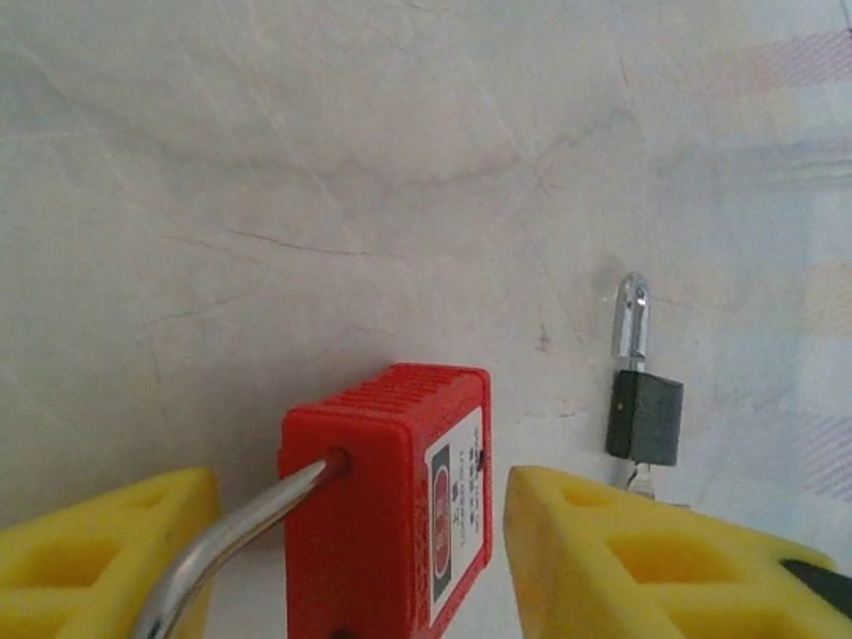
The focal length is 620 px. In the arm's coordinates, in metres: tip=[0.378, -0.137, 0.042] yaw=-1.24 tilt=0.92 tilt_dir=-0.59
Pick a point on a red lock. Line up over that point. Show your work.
Red lock: pixel (388, 548)
Where the gripper would land: (362, 501)
Offset right in the picture ≈ -0.004 m
Offset up in the picture ≈ -0.004 m
Picture right, in the arm's axes = (cos(yaw), sin(yaw)) = (cos(-1.24), sin(-1.24)) = (0.325, -0.946)
Picture up, in the arm's axes = (-sin(yaw), cos(yaw)) = (0.946, 0.325)
Move = offset right * picture right + offset up * picture up = -0.004 * (0.325, -0.946) + (-0.004) * (0.946, 0.325) = (-0.005, 0.002) m
Goal = tip + move = (0.378, -0.137) + (-0.005, 0.002) = (0.373, -0.135) m
Distance to move = sqrt((-0.005)^2 + 0.002^2) = 0.005 m
Lined up before moving (within 0.02 m)? 0.005 < 0.02, so yes
